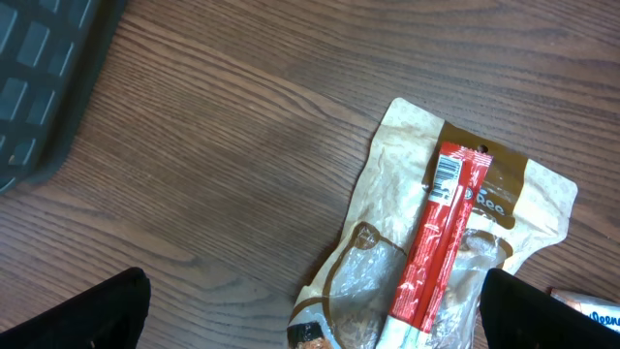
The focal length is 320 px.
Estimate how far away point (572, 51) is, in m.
0.25
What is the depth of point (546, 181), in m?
0.24
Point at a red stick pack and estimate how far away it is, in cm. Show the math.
Location: (463, 164)
Edge pixels: (409, 324), (468, 148)
Size in pixels = √((468 - 409)² + (324 - 148)²) = 186 px
Real size ≈ 12.5 cm
Distance from the camera = focal length × real size / size in pixels = 320 × 12.5 / 186 = 21.5 cm
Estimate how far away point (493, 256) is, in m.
0.22
